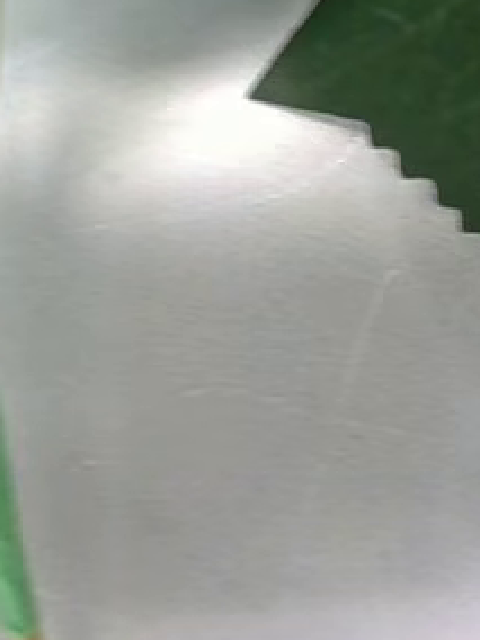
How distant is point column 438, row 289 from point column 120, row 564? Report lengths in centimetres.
~4.6 centimetres
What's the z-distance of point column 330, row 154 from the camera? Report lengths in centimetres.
~8.8 centimetres
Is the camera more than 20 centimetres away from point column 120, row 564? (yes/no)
no
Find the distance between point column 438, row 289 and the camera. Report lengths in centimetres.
~9.3 centimetres
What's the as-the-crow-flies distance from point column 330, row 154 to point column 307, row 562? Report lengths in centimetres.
~4.6 centimetres
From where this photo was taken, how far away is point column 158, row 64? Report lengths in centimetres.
~8.3 centimetres
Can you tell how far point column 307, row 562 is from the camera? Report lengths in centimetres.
~10.2 centimetres
